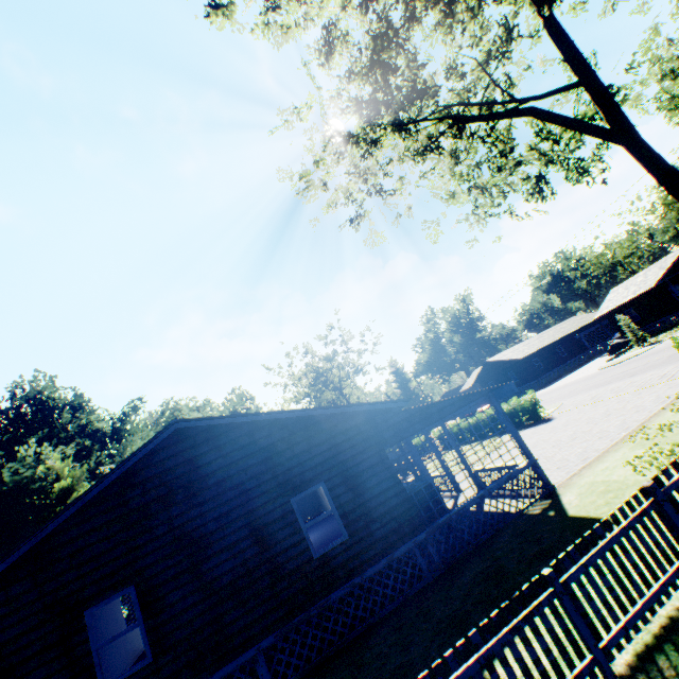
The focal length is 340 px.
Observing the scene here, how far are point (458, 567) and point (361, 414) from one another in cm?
480

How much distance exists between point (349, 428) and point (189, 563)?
531 centimetres

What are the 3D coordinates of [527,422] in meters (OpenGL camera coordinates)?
(13.74, -6.08, -24.77)

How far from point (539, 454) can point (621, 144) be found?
1237 centimetres

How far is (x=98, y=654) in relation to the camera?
743 centimetres

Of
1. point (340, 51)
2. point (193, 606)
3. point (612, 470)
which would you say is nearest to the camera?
point (193, 606)

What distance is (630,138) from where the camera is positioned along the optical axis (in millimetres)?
10812

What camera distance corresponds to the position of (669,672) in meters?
4.02

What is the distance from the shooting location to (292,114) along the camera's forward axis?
1183 cm

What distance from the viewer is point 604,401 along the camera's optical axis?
18906mm

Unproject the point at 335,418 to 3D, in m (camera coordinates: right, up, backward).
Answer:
(-0.11, -2.44, -10.49)

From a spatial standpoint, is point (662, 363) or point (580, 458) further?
point (662, 363)

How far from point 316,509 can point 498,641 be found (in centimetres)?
2545

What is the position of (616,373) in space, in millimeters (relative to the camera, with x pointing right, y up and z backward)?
(20596, -2560, -25203)

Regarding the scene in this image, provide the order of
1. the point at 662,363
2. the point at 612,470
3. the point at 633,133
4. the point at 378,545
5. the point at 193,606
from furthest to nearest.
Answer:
1. the point at 662,363
2. the point at 633,133
3. the point at 612,470
4. the point at 378,545
5. the point at 193,606

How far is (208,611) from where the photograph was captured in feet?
26.3

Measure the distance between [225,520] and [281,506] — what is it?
1462 millimetres

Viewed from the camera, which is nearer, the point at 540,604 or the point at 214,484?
the point at 540,604

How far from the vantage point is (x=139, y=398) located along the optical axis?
52.3m

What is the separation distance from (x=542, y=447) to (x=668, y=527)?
12169 millimetres

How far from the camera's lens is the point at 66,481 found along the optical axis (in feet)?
96.1

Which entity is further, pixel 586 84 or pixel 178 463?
pixel 586 84

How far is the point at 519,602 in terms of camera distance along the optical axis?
14.8 feet
